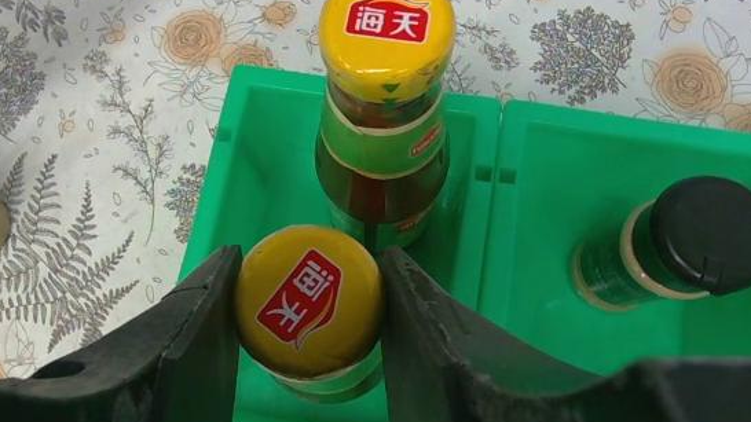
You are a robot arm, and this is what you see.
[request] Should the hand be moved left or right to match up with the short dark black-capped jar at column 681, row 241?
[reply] right
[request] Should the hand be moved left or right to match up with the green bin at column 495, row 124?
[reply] right
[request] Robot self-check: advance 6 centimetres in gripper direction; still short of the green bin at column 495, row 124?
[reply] yes
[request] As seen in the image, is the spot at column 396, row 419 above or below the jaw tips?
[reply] below
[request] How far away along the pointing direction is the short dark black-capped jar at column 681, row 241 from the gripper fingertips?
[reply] around 3.2 centimetres
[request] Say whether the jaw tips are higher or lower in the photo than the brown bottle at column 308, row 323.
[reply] higher
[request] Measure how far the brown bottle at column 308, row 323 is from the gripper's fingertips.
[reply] around 3.5 centimetres
